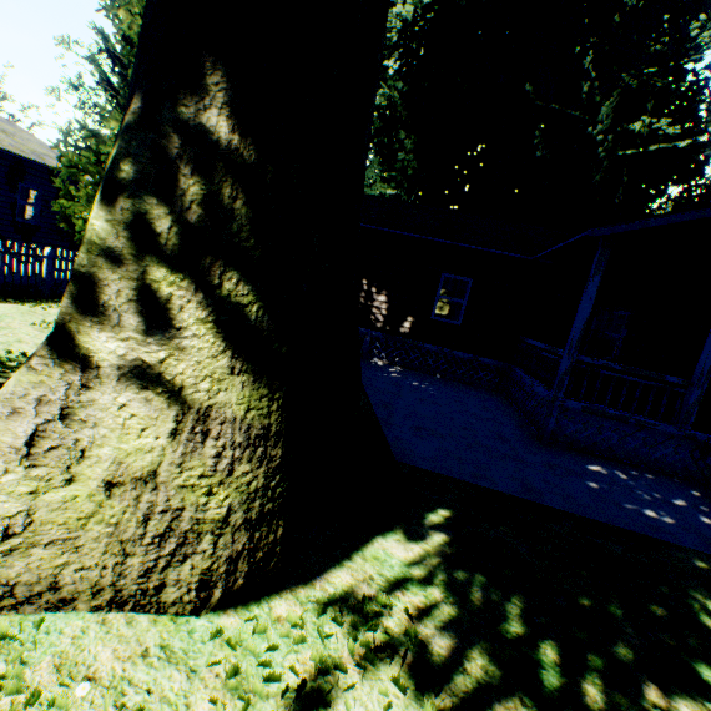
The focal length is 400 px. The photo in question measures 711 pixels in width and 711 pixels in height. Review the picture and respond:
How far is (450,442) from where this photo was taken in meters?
7.54

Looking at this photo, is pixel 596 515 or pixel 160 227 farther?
pixel 596 515

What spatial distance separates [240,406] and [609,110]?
3244cm

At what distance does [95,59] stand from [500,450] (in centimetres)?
1738

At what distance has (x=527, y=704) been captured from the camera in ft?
8.68

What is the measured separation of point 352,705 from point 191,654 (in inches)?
40.2

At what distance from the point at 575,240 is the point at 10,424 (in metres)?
9.43

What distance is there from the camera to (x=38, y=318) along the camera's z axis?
947 cm

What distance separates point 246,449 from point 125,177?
1956 millimetres

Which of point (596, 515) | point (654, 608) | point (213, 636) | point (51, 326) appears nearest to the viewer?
point (213, 636)

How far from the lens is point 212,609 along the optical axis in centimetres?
274

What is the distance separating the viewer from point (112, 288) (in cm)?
255

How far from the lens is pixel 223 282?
102 inches

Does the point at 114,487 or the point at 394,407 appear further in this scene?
the point at 394,407

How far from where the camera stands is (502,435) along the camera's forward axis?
8.75 meters

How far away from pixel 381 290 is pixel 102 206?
468 inches

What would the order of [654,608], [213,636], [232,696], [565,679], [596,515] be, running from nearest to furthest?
[232,696], [213,636], [565,679], [654,608], [596,515]

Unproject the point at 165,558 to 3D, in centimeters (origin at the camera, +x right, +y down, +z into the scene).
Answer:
(-124, 132, 256)

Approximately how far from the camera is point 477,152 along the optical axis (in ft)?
144

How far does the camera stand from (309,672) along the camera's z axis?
8.18 feet

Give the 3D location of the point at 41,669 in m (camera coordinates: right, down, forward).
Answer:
(-1.72, 1.72, 2.14)

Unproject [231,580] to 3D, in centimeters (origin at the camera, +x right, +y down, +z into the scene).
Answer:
(-86, 155, 272)

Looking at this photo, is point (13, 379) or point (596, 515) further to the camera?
point (596, 515)
